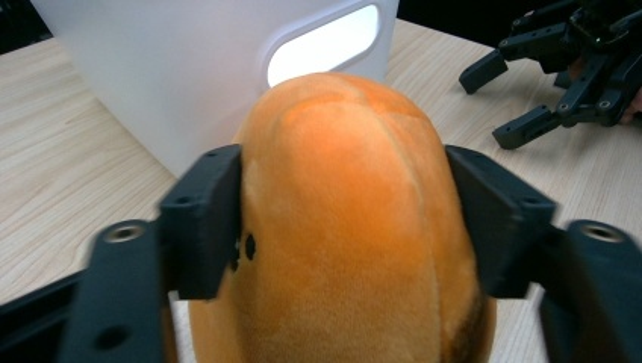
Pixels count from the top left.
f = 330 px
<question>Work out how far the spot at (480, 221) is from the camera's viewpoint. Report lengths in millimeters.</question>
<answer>82mm</answer>
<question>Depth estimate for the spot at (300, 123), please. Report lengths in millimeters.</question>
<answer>84mm</answer>
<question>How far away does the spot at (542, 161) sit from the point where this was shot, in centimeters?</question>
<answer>25.9cm</answer>
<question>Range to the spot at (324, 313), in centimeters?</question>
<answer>7.4cm</answer>
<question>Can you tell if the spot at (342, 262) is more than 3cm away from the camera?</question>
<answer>yes</answer>
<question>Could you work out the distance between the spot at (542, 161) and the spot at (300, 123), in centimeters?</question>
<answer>25.2cm</answer>
